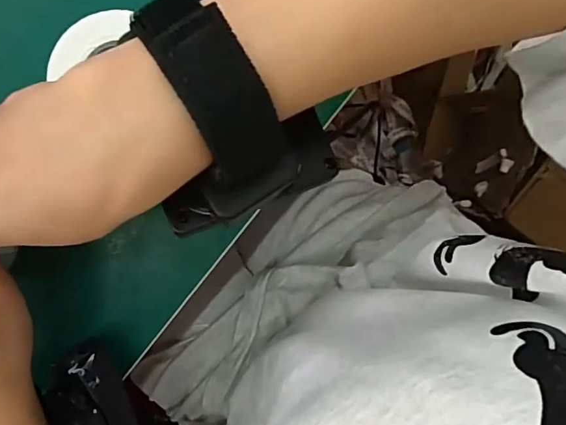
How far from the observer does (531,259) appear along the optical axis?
218 millimetres

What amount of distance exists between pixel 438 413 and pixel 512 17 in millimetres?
131

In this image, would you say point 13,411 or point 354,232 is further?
point 354,232

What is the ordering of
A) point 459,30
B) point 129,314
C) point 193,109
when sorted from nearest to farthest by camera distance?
point 193,109 → point 459,30 → point 129,314

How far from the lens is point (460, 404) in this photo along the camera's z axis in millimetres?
174

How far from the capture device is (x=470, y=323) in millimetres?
215

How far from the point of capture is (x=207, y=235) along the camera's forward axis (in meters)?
0.284

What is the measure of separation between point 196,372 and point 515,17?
386mm

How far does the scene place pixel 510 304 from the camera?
22.9 cm

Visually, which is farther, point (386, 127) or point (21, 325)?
point (386, 127)

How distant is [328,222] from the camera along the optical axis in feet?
1.537

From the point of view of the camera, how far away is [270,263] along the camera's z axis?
48.2 centimetres

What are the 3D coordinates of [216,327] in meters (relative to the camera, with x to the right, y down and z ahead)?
(-0.066, 0.113, 0.439)

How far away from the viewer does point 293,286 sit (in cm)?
41.1

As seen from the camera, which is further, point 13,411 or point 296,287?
point 296,287

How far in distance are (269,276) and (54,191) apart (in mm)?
303

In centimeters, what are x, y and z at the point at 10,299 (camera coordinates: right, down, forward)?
(-13.1, 4.2, 19.8)

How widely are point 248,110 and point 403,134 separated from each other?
0.774 meters

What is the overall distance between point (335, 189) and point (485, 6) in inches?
13.99

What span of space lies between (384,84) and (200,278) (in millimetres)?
615

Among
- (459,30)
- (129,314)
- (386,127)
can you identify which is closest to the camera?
(459,30)

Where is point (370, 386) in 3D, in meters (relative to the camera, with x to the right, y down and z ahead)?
(0.036, 0.077, 0.210)

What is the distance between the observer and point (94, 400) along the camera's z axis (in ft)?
0.765
